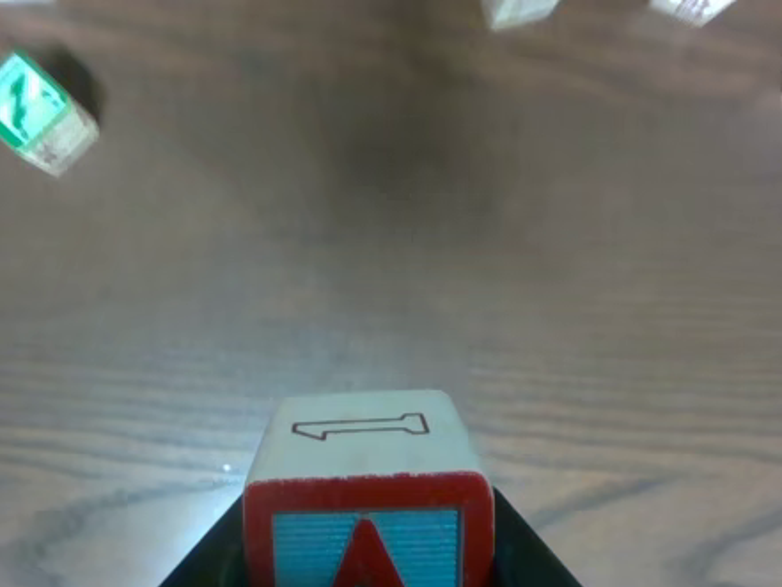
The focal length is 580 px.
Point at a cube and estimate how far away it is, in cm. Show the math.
Location: (22, 103)
Endpoints: (7, 142), (60, 88)
Apparent size = sqrt((60 - 7)**2 + (142 - 88)**2) = 76 px
Physical size ~ 2.9 cm
Distance = focal length * physical size / apparent size = 580 * 2.9 / 76 = 22.1 cm
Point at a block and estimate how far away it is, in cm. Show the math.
Location: (367, 490)
Endpoints: (243, 515), (493, 513)
Apparent size = sqrt((493 - 243)**2 + (515 - 513)**2) = 250 px
Physical size ~ 3.0 cm
Distance = focal length * physical size / apparent size = 580 * 3.0 / 250 = 7.0 cm
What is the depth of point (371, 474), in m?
0.07
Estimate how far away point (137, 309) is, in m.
0.25
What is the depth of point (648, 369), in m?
0.27
